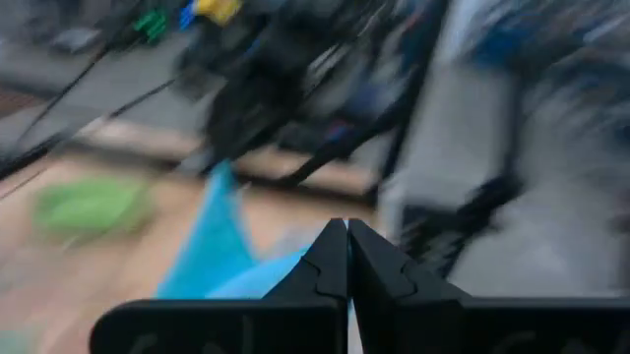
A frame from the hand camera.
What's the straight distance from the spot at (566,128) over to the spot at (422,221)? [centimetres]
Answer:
Looks like 324.0 cm.
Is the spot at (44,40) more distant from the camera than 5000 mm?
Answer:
Nope.
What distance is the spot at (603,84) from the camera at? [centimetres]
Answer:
286.7 cm or so.
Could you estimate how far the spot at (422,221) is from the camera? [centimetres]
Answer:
It's about 70.0 cm away.
